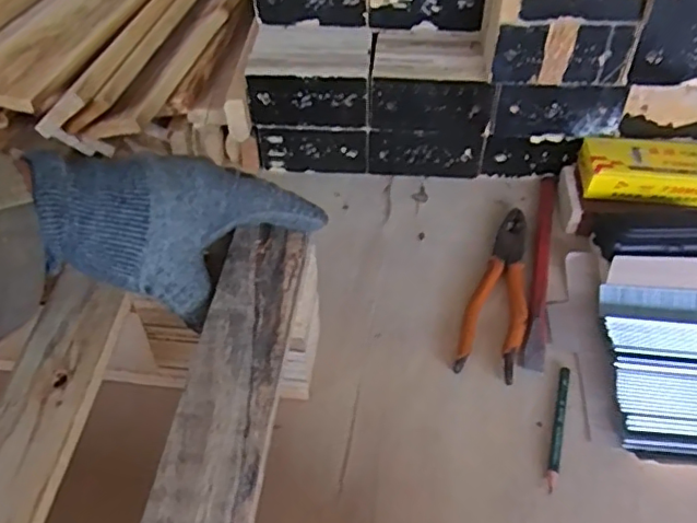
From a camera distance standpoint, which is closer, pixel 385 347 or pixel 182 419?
pixel 182 419

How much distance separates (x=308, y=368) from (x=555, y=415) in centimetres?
19.1

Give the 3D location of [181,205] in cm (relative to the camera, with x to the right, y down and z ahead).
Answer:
(-9.6, -3.2, 35.7)

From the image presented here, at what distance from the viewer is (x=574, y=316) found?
0.537 m

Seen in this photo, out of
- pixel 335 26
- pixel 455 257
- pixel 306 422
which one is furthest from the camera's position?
pixel 335 26

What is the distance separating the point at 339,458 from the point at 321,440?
0.063 feet

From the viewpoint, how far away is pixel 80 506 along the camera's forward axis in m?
0.463

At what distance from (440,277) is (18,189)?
1.207ft

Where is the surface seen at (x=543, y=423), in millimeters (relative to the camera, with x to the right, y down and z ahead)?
(147, 122, 466)

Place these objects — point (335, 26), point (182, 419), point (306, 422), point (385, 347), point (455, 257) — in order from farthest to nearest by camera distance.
1. point (335, 26)
2. point (455, 257)
3. point (385, 347)
4. point (306, 422)
5. point (182, 419)

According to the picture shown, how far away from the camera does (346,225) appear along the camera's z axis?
62.7cm

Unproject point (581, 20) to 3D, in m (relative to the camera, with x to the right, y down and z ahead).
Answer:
(0.199, -0.206, 0.529)

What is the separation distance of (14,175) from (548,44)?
1.446ft

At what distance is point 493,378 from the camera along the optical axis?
494 mm

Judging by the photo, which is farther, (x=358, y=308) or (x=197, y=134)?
(x=197, y=134)

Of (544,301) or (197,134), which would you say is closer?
(544,301)

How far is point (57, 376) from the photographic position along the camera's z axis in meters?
0.347

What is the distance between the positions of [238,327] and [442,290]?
247 millimetres

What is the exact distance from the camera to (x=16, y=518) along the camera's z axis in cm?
29.3

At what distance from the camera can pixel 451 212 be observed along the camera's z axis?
63.3 centimetres

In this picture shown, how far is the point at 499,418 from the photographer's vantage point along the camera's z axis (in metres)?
0.472

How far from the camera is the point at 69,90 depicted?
607mm

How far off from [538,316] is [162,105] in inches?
16.67
